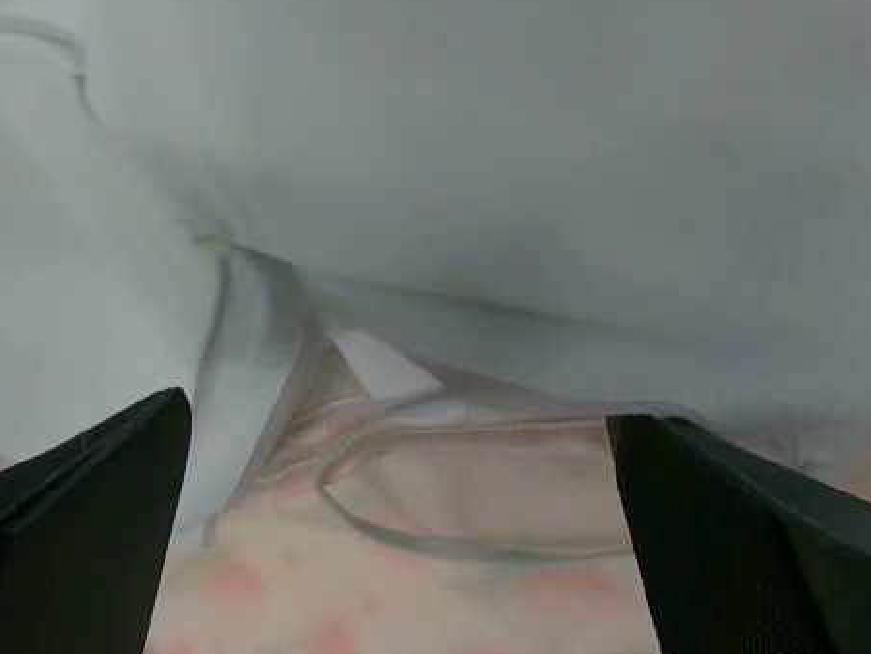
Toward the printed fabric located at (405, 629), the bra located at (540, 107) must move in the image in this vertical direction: down.
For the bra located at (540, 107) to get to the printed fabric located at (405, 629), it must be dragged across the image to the left.
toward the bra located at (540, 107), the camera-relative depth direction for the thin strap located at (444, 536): closer
